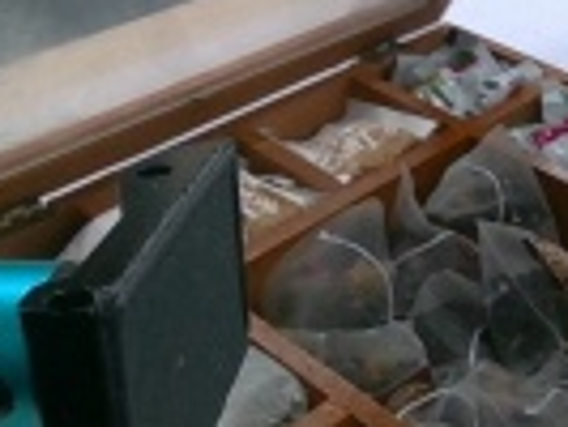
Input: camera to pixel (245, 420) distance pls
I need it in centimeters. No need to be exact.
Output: 24 centimeters
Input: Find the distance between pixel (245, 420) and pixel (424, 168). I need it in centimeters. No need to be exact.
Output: 13 centimeters
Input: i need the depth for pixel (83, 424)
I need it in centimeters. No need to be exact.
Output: 8 centimeters
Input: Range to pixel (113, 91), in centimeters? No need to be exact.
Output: 30 centimeters
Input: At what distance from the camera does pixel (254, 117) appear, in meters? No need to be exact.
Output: 0.35 meters
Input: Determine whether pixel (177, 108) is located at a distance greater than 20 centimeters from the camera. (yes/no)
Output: yes
